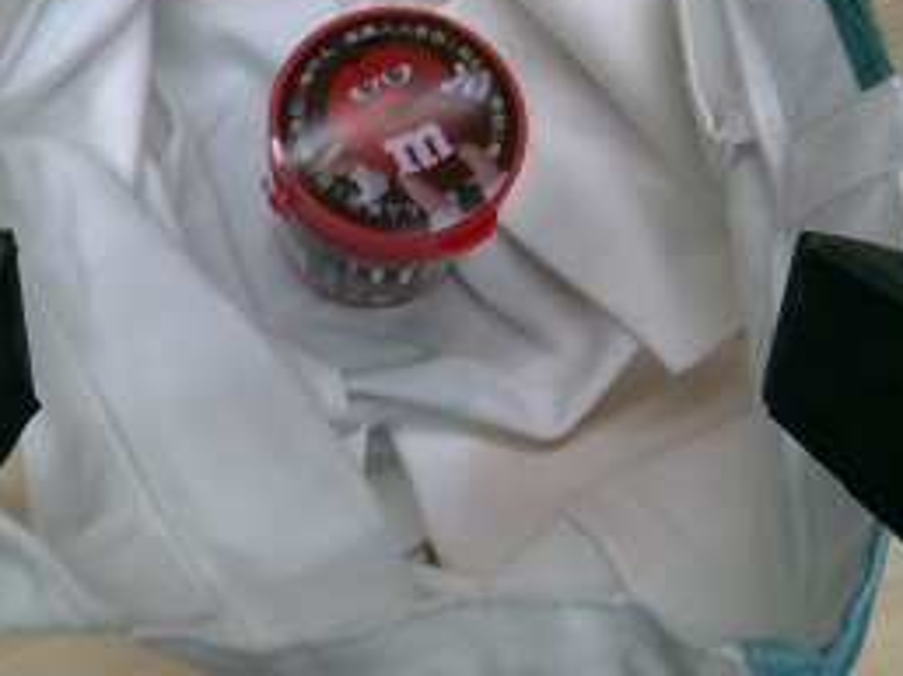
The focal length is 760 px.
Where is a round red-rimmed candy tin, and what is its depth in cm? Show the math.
Pixel: (397, 134)
Edges: (272, 152), (520, 163)
Size in the image = sqrt((520 - 272)^2 + (163 - 152)^2) = 248 px
Physical size ≈ 6.0 cm
Distance from the camera = focal length * physical size / size in the image = 760 * 6.0 / 248 = 18.4 cm
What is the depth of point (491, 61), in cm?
19.2
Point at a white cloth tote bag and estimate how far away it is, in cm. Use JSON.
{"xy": [474, 481], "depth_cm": 21.7}
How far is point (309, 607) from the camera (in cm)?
16.7
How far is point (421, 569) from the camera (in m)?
0.208
